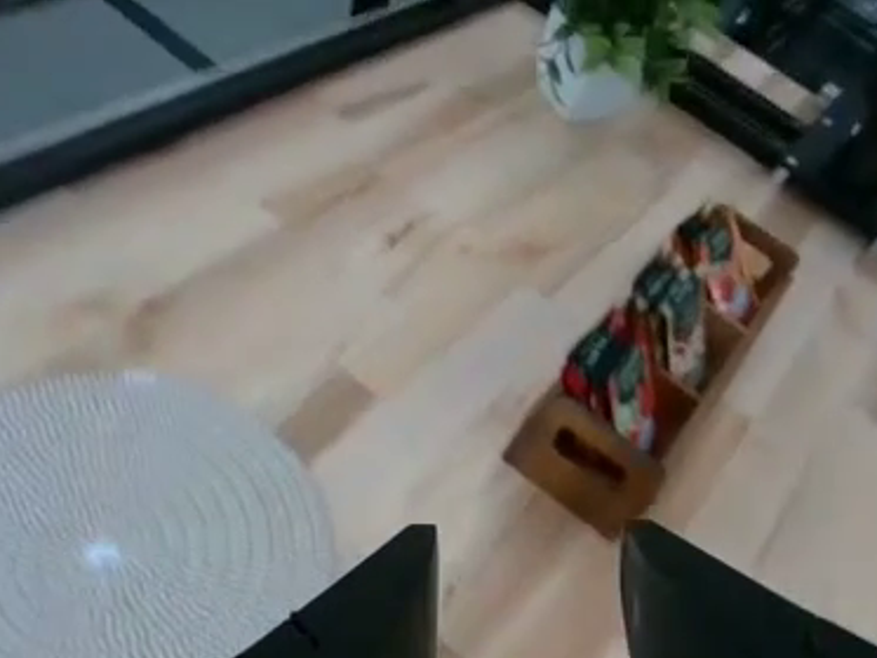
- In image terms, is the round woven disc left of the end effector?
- yes
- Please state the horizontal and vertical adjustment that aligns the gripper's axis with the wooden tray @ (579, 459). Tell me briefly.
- Move the gripper 4.9 cm right and 9.8 cm down.
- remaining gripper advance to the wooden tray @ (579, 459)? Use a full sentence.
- The along-axis distance from the fingertips to the wooden tray works out to 27.7 cm.
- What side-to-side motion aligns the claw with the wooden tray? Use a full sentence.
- The arm's lateral step to align the jaws with the wooden tray is 4.9 cm right.
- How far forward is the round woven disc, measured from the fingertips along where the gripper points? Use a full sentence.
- The along-axis distance from the fingertips to the round woven disc works out to 19.7 cm.
